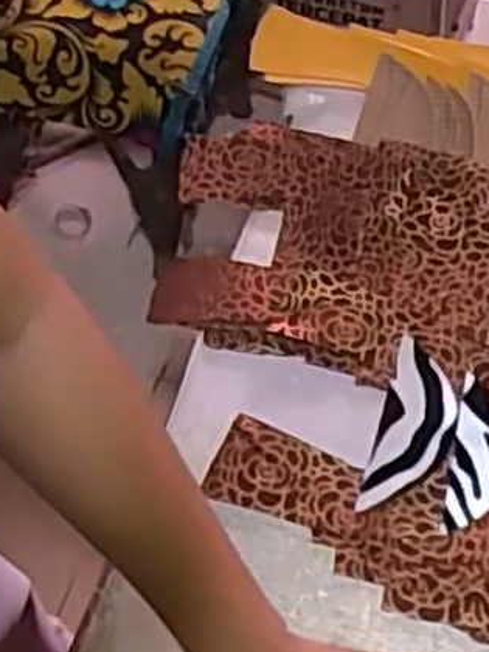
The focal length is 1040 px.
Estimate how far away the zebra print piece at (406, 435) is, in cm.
58.1
